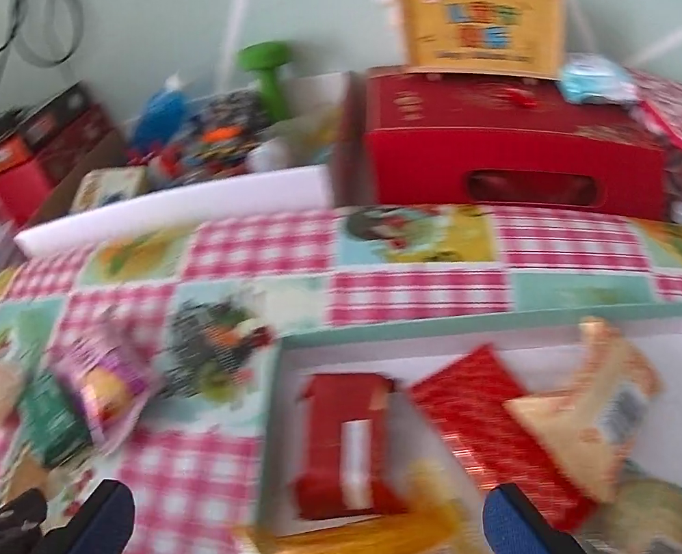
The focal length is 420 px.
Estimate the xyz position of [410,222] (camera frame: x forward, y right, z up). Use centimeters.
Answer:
(32.5, 5.4, 4.3)

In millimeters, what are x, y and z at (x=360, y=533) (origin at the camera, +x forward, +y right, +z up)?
(147, 10, -102)

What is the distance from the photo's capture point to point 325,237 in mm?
328

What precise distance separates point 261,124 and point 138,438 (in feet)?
1.57

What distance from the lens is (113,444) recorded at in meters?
0.22

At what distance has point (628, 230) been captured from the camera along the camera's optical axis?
291 millimetres

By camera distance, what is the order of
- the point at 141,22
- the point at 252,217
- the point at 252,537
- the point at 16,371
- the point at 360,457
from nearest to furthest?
1. the point at 252,537
2. the point at 360,457
3. the point at 16,371
4. the point at 252,217
5. the point at 141,22

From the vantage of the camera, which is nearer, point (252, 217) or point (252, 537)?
point (252, 537)

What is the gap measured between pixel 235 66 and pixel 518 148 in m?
0.44

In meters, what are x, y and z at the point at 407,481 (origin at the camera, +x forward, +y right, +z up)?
(0.193, 0.035, -0.102)

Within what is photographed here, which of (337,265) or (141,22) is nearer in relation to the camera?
(337,265)

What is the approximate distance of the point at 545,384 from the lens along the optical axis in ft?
0.73

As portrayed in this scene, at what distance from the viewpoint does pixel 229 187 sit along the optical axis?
1.249 ft

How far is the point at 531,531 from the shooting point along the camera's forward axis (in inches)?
2.87

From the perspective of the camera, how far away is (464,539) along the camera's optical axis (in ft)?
0.48

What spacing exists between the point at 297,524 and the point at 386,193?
316 mm

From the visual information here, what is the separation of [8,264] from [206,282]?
1.548 ft

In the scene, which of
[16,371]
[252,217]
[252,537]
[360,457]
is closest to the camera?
[252,537]

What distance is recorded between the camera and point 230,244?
13.50 inches

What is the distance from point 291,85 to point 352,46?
11.0 cm

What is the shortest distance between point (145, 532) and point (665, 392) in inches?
13.08

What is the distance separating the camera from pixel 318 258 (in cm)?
31.5

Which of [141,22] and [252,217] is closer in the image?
[252,217]
